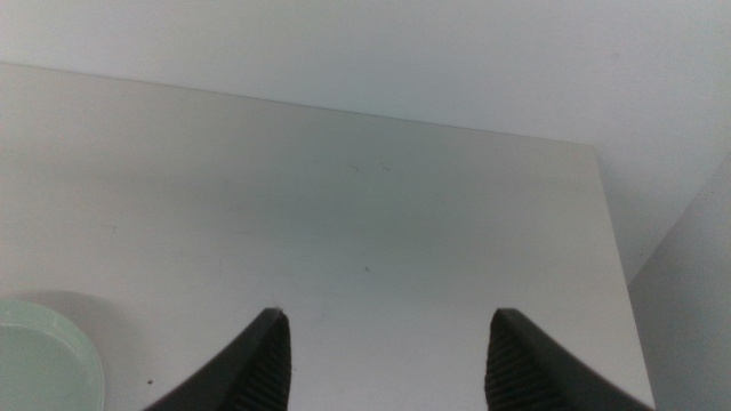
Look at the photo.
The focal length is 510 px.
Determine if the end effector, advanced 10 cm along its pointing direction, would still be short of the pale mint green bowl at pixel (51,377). Yes.
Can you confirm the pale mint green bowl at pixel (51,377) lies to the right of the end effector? No.
